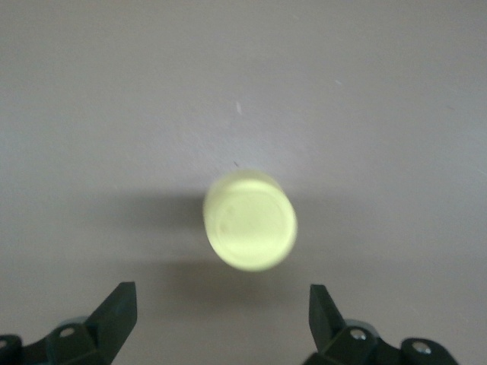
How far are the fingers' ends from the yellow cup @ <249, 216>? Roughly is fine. 5 cm
